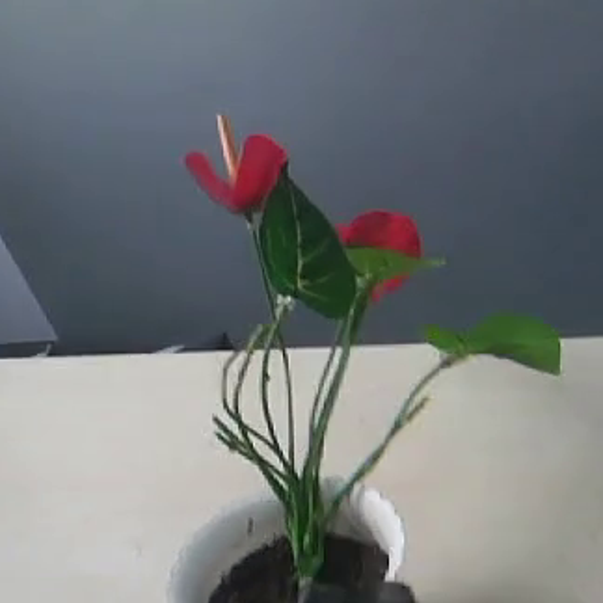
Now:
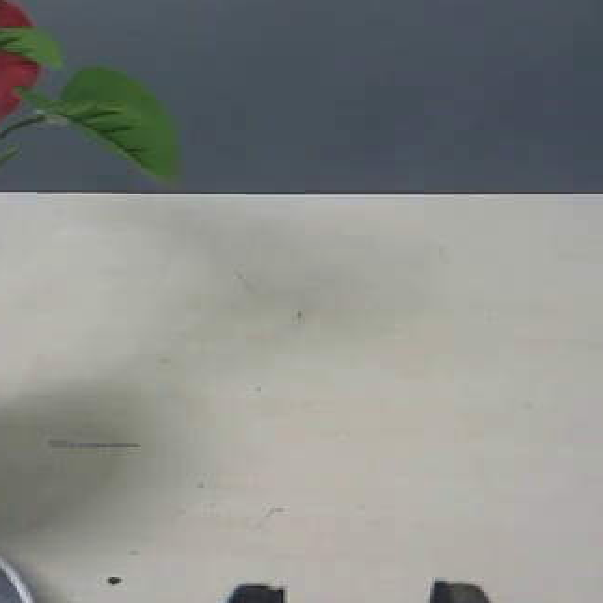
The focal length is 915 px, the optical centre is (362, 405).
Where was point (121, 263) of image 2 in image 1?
[500, 432]
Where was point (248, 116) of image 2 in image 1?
[588, 201]
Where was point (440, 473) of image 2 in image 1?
out of view
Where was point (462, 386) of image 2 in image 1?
out of view
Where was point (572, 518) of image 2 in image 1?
out of view
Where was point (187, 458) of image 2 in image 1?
out of view
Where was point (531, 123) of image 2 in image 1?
out of view
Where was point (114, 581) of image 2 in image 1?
out of view
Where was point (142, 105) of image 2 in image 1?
[533, 332]
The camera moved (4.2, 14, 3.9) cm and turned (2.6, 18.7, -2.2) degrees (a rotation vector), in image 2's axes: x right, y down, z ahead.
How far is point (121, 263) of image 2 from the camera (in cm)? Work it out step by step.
Same point in image 1: (500, 432)
Lens distortion: small
Without the rotation = (500, 432) rotated by (-2.6, -18.7, 2.2) degrees = (197, 474)
Shift in y = 474 - 263 = 211 px
Pixels from centre = 474 - 405 = 69 px
Depth = (focal length * move down - pixels from centre * move ahead) / shift = (915 * 14 - 69 * 3.9) / 211 = (12810 - 269.1) / 211 = 12540.9 / 211 = 59.4 cm
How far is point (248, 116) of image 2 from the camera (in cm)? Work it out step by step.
Same point in image 1: (588, 201)
Lens distortion: small
Without the rotation = (588, 201) rotated by (-2.6, -18.7, 2.2) degrees = (291, 252)
Shift in y = 252 - 116 = 136 px
Pixels from centre = 252 - 405 = -153 px
Depth = (focal length * move down - pixels from centre * move ahead) / shift = (915 * 14 - (-153) * 3.9) / 136 = (12810 - (-596.7)) / 136 = 13406.7 / 136 = 98.6 cm
